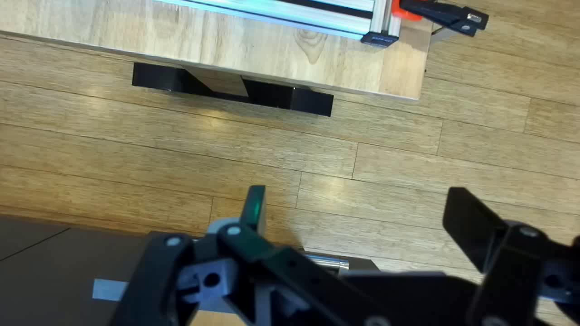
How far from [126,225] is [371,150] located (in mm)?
916

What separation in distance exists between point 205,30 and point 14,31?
20.8cm

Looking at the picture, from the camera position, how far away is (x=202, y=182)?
1.18 m

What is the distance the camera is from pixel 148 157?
45.42 inches

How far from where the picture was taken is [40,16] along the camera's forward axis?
36.7 centimetres

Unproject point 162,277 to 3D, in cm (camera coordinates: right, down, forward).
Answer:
(-3.6, 3.1, 9.1)

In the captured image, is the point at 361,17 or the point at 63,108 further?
the point at 63,108

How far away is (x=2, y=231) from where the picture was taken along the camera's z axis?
936 millimetres

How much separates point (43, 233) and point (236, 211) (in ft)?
1.88

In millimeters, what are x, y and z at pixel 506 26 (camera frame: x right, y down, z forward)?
(783, -505, 1218)

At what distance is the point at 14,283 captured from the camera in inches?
26.94

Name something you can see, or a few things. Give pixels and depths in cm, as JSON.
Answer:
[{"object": "wooden stand", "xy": [253, 49], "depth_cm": 38.7}, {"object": "floor", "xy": [384, 172], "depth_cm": 124.0}]

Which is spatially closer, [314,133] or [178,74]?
[178,74]

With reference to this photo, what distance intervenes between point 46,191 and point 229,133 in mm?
649

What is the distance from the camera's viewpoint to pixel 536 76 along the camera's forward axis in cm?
124.8

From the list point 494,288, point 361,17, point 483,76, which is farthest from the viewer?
point 483,76

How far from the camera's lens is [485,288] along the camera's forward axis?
8.2 centimetres

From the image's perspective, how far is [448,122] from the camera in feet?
4.08
